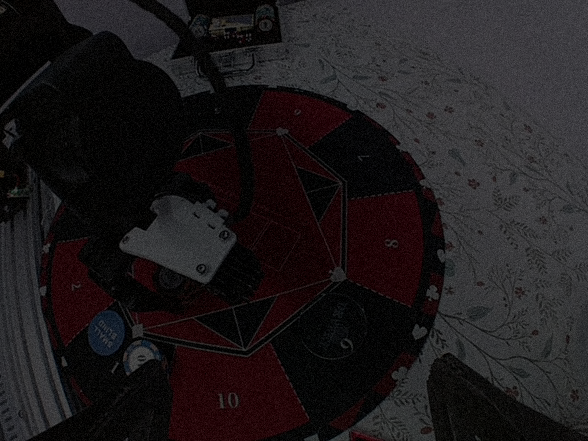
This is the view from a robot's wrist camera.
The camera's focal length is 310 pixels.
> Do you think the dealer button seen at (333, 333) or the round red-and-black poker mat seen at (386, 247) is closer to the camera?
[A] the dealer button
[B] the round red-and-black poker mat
[A] the dealer button
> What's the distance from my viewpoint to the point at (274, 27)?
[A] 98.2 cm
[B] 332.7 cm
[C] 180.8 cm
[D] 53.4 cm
[D] 53.4 cm
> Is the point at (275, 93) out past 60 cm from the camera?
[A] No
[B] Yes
[A] No
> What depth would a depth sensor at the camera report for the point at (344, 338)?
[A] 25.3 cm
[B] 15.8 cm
[A] 25.3 cm
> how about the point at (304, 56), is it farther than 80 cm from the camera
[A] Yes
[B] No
[B] No
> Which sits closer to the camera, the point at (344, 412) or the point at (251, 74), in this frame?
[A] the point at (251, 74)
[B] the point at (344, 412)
[B] the point at (344, 412)
